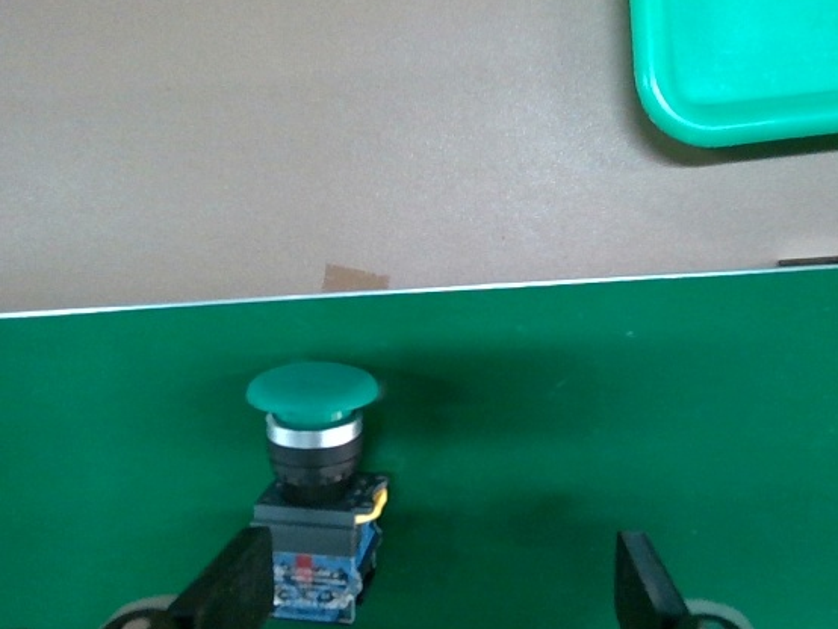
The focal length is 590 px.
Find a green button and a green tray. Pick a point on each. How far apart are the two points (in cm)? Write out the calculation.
Green button: at (307, 395), depth ≈ 17.6 cm
Green tray: at (751, 55), depth ≈ 24.6 cm
Offset across the image ≈ 21.5 cm
Depth offset = 24.6 - 17.6 = 7.0 cm
Straight-line distance = √(offset across the image² + depth offset²) = √(21.5² + 7.0²) = 22.6 cm
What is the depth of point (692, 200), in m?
0.255
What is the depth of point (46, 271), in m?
0.272
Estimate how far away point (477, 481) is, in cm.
19.6
